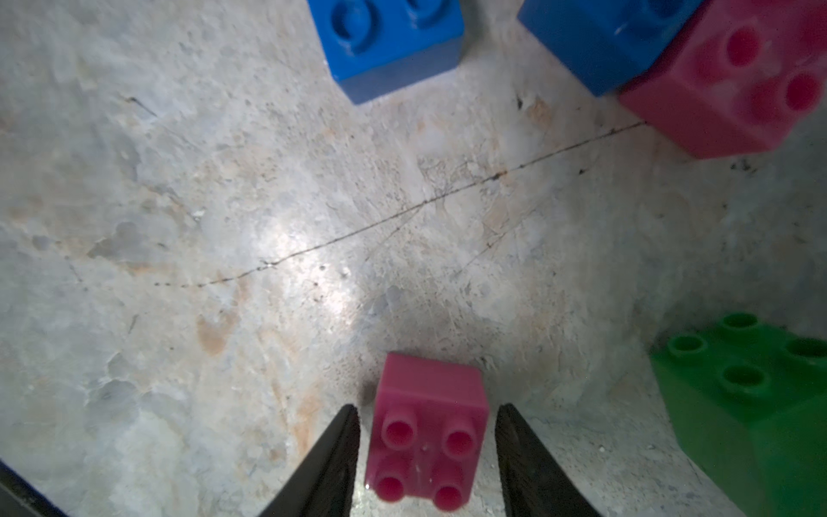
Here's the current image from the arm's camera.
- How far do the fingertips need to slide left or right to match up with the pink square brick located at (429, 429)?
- Right by 0.002 meters.
